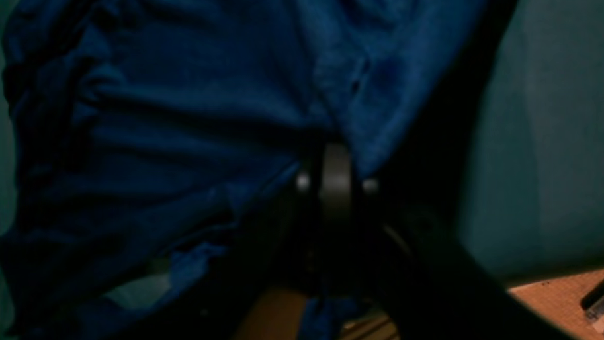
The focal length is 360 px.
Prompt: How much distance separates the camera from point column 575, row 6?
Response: Roughly 11.6 cm from the viewpoint.

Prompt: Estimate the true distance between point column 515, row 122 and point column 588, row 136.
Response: They're about 2.4 cm apart.

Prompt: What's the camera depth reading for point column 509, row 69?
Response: Maybe 12.9 cm.

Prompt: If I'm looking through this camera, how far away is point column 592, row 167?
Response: 10.9 cm from the camera.

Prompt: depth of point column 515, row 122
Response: It's 12.6 cm away.

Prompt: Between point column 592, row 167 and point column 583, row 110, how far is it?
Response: I'd say 2.0 cm.

